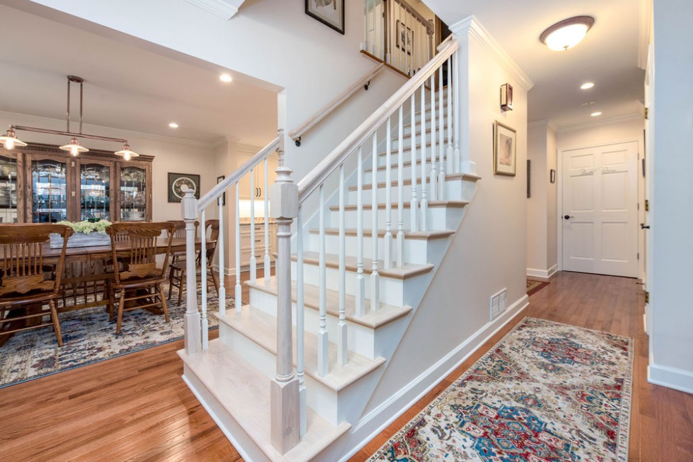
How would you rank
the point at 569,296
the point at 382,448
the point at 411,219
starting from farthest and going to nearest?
1. the point at 569,296
2. the point at 411,219
3. the point at 382,448

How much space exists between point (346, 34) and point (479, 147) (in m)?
1.71

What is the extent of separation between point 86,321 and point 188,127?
316 centimetres

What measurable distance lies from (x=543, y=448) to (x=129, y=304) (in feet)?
12.8

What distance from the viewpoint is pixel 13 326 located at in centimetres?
271

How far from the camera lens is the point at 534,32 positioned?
91.5 inches

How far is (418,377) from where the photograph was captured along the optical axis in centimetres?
168

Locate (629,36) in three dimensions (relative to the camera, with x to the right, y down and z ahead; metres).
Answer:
(2.31, -1.59, 2.42)

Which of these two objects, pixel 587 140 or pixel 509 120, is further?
pixel 587 140

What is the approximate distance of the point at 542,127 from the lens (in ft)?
15.5

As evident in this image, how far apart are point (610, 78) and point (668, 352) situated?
9.67 feet

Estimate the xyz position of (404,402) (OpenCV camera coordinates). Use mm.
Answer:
(308, 911, 1579)

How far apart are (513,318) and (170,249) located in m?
3.52

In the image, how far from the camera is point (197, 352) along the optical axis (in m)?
1.88

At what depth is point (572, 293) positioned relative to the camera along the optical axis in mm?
3797

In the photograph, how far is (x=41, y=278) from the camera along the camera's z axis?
2361mm

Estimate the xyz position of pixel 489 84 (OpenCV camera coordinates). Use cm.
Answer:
(116, -119, 241)

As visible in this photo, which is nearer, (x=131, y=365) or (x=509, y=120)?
(x=131, y=365)

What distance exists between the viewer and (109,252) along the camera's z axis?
2.85 meters

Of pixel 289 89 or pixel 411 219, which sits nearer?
pixel 411 219

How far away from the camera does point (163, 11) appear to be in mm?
1799

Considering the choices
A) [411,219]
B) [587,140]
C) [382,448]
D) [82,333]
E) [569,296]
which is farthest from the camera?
[587,140]

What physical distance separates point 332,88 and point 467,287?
206 cm
